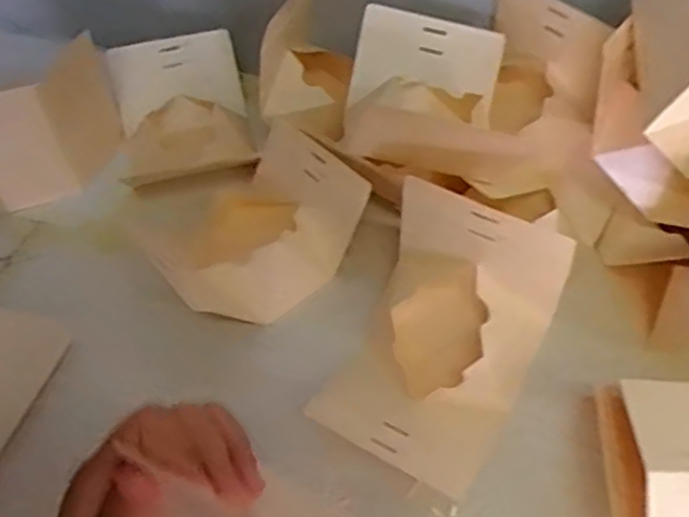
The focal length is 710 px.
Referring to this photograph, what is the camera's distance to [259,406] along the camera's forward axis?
51.5 centimetres

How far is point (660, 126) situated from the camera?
0.478 metres

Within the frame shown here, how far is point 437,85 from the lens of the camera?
620 millimetres

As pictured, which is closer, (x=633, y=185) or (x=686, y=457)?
(x=686, y=457)

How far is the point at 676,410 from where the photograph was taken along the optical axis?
0.417 m

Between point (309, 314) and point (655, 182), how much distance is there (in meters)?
0.294

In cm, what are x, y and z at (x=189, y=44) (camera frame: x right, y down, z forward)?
(-15.6, -21.7, 71.4)

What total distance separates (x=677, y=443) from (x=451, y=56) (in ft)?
1.208

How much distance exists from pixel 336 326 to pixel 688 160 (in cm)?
29.0

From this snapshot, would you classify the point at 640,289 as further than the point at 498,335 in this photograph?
Yes

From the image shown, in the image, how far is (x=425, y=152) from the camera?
0.555 m

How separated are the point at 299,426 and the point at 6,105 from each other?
1.221 feet

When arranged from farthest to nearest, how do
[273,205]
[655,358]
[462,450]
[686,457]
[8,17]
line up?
[8,17]
[273,205]
[655,358]
[462,450]
[686,457]

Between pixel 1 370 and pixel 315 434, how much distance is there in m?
0.265

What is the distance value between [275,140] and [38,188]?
0.271 m

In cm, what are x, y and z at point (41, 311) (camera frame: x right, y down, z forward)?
(-26.0, 4.6, 60.5)

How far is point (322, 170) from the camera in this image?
595mm

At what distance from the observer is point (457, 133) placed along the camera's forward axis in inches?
20.47

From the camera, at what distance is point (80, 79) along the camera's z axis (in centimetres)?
60.2

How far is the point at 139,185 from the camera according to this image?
66.6cm

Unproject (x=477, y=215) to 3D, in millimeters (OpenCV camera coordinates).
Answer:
(91, -29, 483)

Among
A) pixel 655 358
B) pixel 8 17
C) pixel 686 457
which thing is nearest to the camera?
pixel 686 457

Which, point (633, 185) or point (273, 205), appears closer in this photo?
point (633, 185)
